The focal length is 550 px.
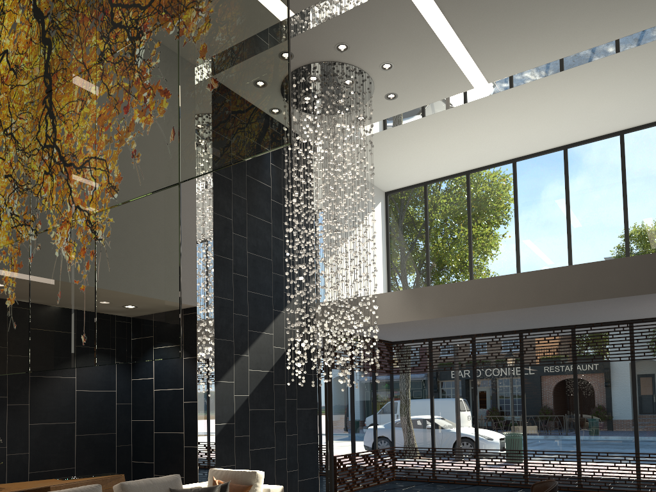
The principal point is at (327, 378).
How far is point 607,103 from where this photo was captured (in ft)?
27.0

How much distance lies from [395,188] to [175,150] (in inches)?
400

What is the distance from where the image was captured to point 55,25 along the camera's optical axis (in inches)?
87.6

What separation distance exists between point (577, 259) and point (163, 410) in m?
7.19

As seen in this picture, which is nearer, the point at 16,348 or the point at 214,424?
the point at 16,348

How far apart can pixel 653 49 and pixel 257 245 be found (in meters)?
5.70

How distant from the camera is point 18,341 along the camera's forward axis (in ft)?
7.57

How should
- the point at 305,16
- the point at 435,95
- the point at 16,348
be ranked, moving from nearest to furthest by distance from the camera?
1. the point at 16,348
2. the point at 305,16
3. the point at 435,95

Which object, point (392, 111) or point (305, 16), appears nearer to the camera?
point (305, 16)

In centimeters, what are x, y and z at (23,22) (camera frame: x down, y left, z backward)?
(-153, 131, -237)

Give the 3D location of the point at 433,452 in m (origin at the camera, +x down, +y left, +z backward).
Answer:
(1.43, -2.04, -10.71)

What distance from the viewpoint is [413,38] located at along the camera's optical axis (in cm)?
670

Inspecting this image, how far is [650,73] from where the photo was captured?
24.7 ft

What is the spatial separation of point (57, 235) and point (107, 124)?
18.6 inches

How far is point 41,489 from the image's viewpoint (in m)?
5.81

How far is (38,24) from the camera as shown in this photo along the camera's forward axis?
230 centimetres

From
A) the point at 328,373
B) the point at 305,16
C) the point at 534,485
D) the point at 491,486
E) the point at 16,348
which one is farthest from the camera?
the point at 491,486

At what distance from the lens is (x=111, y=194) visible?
198cm

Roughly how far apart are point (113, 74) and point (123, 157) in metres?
0.33

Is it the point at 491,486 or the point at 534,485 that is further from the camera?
the point at 491,486

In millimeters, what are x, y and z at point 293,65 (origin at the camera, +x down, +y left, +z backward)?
(-4068, 444, -7164)

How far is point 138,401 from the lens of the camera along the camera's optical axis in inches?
297

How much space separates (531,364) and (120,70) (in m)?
8.95
